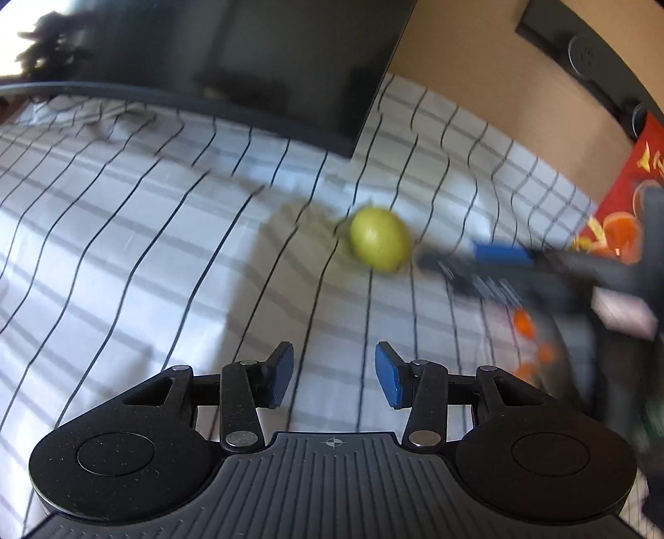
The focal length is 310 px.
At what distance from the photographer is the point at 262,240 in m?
0.224

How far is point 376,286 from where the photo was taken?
0.296 meters

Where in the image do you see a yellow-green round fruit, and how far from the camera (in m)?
(380, 239), 0.278 m

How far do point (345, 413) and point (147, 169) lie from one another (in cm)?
25.1

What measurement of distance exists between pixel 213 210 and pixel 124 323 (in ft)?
0.351

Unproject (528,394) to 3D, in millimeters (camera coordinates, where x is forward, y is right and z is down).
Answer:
(72, 57, 35)

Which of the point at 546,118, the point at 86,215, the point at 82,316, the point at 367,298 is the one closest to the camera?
the point at 82,316

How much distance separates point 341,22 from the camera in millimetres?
188

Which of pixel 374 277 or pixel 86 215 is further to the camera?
pixel 374 277

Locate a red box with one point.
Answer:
[623,199]

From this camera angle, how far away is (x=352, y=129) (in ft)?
0.797

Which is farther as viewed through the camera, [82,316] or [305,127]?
[305,127]

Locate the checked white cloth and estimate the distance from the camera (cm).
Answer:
[145,249], 18.8 cm

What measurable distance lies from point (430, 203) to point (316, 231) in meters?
0.158

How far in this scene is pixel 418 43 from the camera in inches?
11.34

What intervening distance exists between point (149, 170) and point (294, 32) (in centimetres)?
16.8

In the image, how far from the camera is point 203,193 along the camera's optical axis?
0.744 feet

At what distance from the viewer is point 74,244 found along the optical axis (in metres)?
0.169

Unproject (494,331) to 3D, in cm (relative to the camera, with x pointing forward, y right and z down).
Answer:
(31.0, 18.1, 6.5)

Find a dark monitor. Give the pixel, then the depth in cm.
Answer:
[266,62], 21.3 cm

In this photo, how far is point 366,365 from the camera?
231 mm
